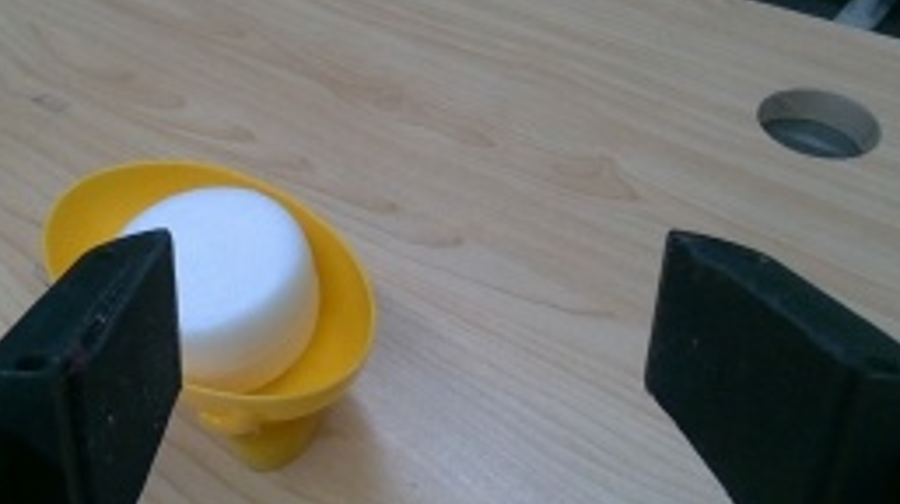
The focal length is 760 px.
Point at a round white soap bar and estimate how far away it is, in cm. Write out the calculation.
Pixel: (243, 257)
Endpoints: (195, 190), (275, 377)
Size in the image = √((275 − 195)² + (377 − 190)²) = 203 px
True size ≈ 6.6 cm
Depth = focal length × true size / size in the image = 760 × 6.6 / 203 = 24.7 cm
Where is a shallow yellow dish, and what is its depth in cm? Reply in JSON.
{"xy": [267, 421], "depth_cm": 21.7}
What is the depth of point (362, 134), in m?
0.358
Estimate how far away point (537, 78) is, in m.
0.377
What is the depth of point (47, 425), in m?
0.069
